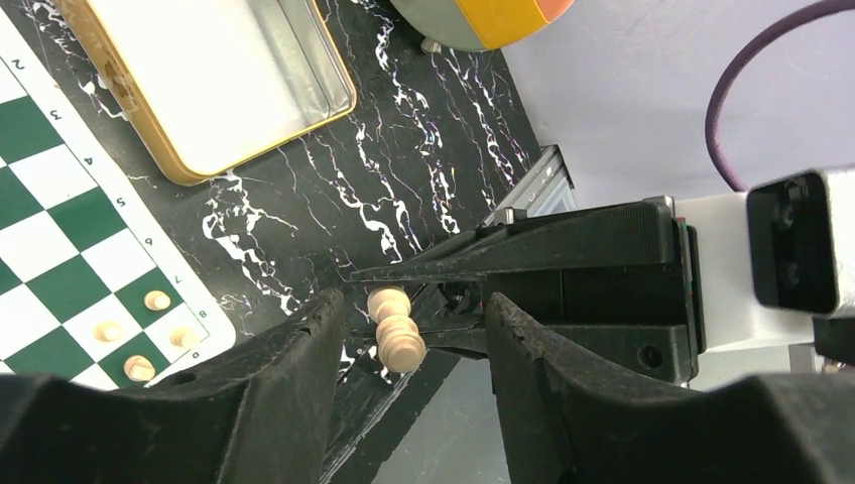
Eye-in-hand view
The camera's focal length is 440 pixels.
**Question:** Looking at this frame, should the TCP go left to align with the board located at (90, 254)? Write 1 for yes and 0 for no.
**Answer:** 1

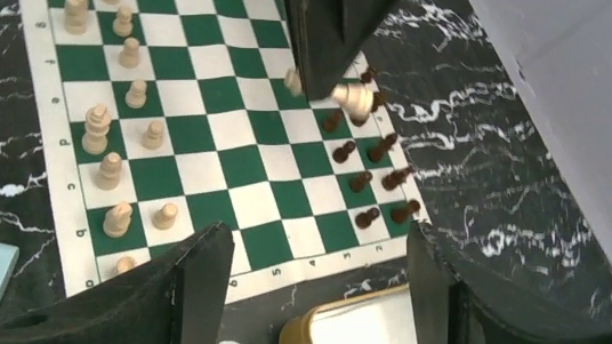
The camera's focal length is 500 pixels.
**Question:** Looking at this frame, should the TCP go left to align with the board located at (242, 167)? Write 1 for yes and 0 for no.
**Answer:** 1

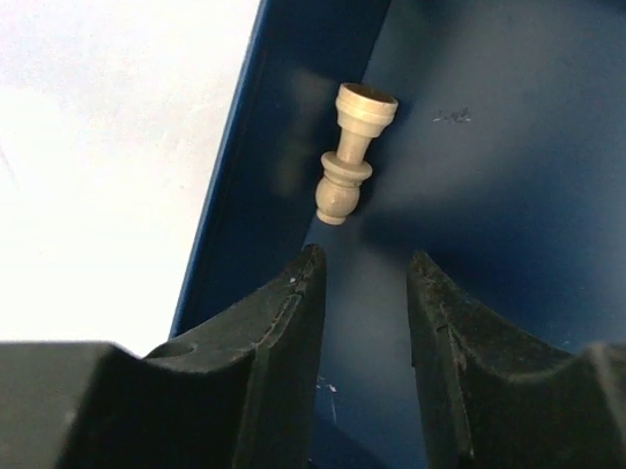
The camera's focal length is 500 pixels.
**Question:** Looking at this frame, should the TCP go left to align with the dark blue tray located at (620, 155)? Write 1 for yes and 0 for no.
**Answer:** 0

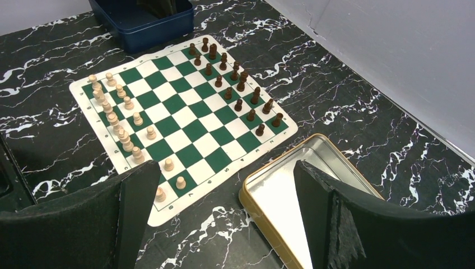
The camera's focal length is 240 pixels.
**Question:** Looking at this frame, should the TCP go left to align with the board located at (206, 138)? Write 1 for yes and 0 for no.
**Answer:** 1

